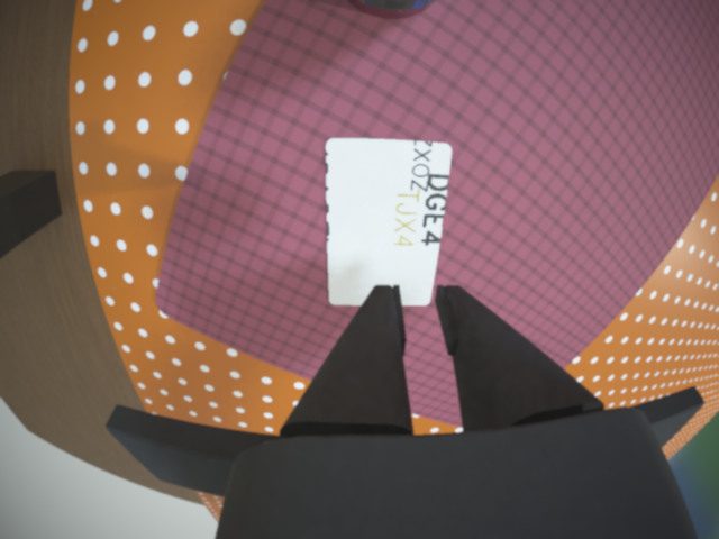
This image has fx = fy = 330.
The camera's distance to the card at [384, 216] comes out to 0.15 metres.
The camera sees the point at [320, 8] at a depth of 0.10 metres.
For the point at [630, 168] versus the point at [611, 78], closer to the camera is the point at [611, 78].
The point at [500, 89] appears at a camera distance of 0.12 metres.
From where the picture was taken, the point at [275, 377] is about 0.21 metres away.
